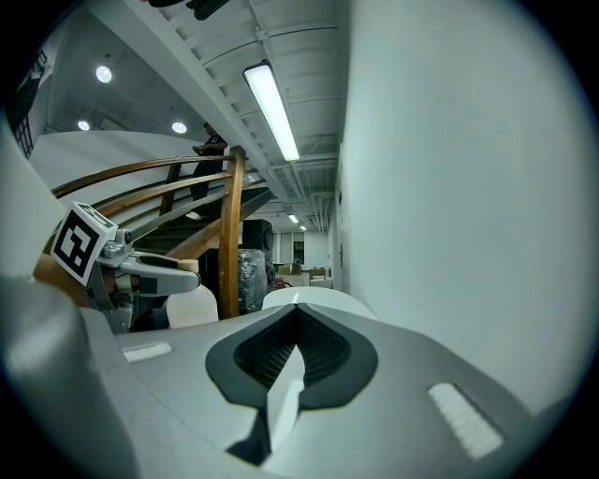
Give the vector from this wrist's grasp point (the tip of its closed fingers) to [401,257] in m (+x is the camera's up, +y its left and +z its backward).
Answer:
(-0.006, -0.327, -0.277)

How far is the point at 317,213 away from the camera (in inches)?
135.42

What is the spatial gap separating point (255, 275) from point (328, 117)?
211.4 centimetres

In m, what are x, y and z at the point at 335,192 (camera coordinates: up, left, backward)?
(0.774, -0.620, -2.254)

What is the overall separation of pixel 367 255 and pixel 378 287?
8.56 inches

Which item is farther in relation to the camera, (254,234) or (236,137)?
(254,234)

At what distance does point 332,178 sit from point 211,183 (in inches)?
97.31

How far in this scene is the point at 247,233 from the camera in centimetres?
261.9

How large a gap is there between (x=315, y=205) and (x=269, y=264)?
165.5cm

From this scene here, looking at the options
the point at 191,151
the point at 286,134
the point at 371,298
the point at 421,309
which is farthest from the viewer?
the point at 191,151

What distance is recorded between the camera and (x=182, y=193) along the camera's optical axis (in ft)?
6.460

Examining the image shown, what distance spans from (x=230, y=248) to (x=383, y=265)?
129.6 centimetres

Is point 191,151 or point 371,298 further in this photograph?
point 191,151

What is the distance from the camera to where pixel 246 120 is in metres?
1.260

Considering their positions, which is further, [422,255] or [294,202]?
[294,202]

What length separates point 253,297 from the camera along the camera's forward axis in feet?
5.752

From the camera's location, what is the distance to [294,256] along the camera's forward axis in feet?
14.033

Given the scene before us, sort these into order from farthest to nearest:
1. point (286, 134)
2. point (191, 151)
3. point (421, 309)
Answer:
point (191, 151), point (286, 134), point (421, 309)

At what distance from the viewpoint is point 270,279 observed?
9.270 feet

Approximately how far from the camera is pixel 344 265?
160.4 centimetres

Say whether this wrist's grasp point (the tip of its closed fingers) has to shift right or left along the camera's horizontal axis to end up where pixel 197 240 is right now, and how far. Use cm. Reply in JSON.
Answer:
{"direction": "left", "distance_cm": 86.4}

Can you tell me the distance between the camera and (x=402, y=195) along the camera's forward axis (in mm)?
353

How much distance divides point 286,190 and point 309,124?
1.659 m

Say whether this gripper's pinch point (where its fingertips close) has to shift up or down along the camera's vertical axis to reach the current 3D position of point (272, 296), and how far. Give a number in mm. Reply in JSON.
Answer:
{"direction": "down", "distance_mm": 330}

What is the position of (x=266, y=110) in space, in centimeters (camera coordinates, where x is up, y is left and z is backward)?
(103.7, 25.9, -90.5)

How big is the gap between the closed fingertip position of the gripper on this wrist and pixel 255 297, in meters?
1.944

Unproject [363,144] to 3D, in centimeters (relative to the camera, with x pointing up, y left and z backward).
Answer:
(50.4, -34.9, -63.7)
